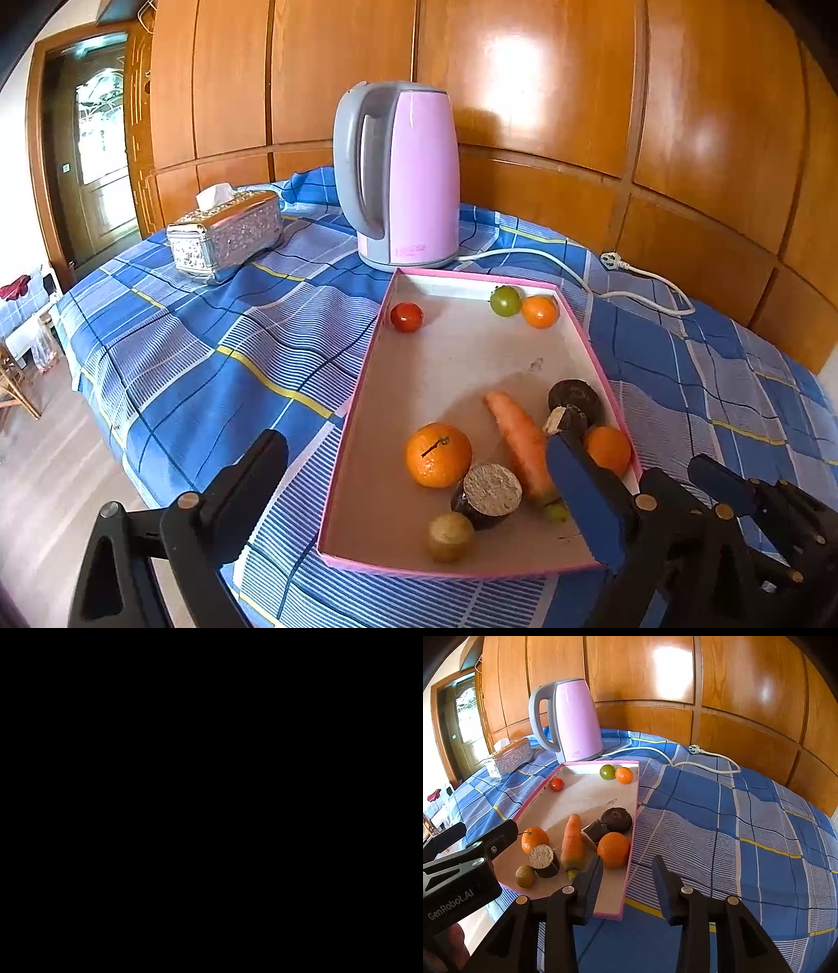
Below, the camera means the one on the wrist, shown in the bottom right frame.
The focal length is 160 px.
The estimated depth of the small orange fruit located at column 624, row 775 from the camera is 30.1 cm.
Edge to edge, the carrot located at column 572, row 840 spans 2.8 cm.
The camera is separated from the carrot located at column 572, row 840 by 18.0 cm.
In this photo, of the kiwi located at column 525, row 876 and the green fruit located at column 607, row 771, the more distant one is the green fruit.
